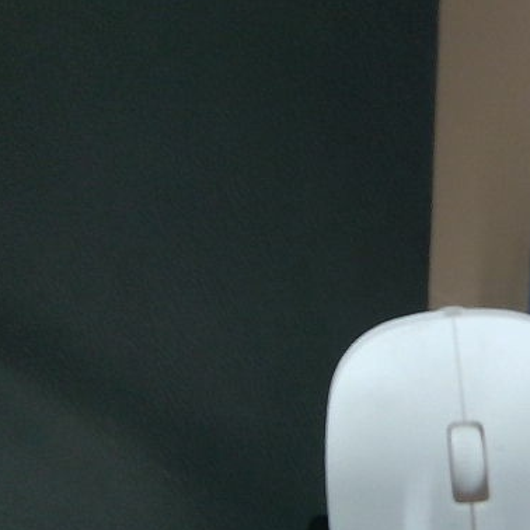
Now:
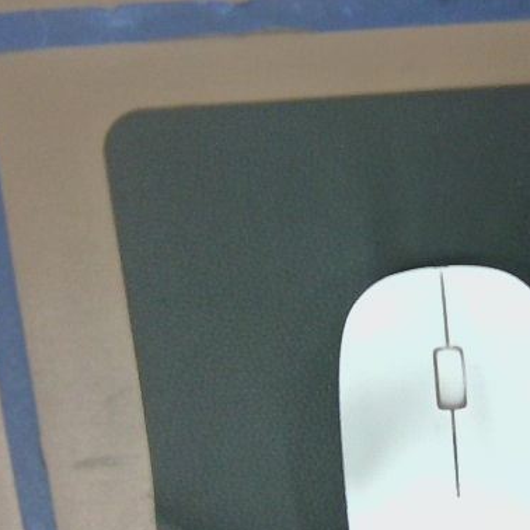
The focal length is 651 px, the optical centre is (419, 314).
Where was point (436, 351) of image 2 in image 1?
moved
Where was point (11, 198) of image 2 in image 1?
out of view
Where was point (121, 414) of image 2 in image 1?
out of view
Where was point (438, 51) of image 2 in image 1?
out of view
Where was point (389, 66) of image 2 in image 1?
out of view
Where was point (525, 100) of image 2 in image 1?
out of view
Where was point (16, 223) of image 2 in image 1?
out of view
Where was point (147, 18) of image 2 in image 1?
out of view
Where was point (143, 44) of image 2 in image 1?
out of view
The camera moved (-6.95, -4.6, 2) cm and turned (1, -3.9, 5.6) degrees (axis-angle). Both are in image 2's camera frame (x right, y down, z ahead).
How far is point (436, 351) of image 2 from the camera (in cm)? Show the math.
In image 1: it moved, so can't triangulate
Depth ≈ 16.4 cm
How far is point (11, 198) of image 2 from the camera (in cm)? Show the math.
In image 1: out of view, so can't triangulate
Depth ≈ 17.2 cm
